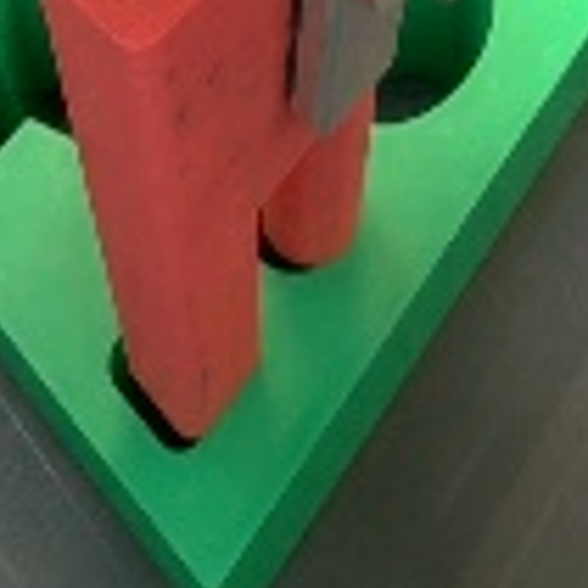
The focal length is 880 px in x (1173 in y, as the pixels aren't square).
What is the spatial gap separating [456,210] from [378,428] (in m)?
0.057

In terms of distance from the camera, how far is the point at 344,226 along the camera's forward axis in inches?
8.00

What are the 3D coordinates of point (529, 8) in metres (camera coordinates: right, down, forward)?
(0.063, -0.058, 0.239)

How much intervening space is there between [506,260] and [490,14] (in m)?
0.057

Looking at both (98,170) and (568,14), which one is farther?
(568,14)

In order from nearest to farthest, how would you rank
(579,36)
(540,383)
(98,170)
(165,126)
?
(165,126), (98,170), (579,36), (540,383)

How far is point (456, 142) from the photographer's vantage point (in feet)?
0.735

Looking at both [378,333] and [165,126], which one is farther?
[378,333]

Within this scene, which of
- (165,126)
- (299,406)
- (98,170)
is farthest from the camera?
(299,406)

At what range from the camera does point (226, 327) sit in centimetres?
17.3

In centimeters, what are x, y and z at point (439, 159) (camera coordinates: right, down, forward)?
(3.6, -2.6, 22.2)

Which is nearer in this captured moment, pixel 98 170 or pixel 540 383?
pixel 98 170

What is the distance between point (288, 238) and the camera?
20.2cm

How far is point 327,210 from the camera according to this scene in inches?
7.67

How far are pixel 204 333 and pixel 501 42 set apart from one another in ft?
0.376

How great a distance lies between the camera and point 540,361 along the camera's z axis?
10.17 inches

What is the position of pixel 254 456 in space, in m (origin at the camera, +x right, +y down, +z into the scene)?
(-0.009, 0.026, 0.196)

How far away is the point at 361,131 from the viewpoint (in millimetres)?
183

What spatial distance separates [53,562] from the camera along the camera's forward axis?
0.237m

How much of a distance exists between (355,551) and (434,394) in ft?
0.133

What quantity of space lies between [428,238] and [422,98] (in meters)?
0.080

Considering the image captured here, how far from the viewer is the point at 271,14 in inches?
4.98

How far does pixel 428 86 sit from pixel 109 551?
14.7 centimetres
